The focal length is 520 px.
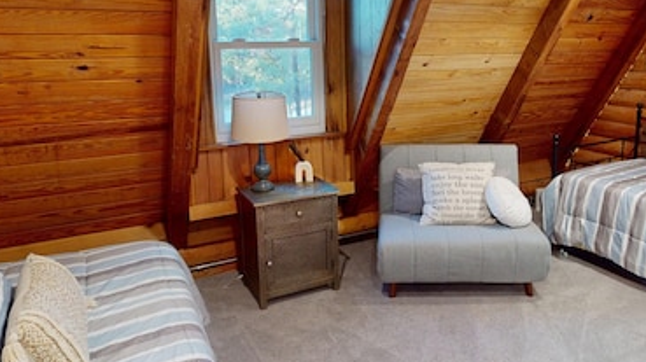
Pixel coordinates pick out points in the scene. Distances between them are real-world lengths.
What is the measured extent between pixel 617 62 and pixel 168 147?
3.27 meters

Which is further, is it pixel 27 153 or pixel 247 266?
pixel 247 266

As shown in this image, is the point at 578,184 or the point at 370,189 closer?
the point at 578,184

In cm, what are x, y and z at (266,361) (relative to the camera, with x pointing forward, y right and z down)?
(255, -24, 81)

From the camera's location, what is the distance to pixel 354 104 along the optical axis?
3313 millimetres

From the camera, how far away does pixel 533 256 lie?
2781 millimetres

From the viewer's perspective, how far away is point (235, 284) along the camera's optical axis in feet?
11.0

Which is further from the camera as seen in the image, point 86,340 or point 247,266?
point 247,266

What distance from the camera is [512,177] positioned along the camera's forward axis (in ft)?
10.6

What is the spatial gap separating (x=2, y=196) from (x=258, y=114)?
1.28 metres

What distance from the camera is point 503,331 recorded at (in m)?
2.60

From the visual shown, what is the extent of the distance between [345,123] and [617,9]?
2023mm

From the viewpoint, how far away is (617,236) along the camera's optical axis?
2.95 m

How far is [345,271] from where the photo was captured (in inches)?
133

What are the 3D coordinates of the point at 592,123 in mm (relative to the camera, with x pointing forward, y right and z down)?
(4228, 2333, -492)

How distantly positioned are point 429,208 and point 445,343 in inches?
31.7

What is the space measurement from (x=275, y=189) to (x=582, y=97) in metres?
2.67

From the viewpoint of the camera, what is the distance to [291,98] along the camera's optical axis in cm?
333

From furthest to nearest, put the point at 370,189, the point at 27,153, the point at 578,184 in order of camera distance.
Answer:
the point at 370,189, the point at 578,184, the point at 27,153

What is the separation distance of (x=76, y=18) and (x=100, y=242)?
1.49 m

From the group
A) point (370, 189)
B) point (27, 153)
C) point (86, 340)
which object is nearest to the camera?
point (86, 340)

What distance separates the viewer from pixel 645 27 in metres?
3.45

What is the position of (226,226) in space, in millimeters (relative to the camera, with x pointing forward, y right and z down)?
(3522, -594, 279)
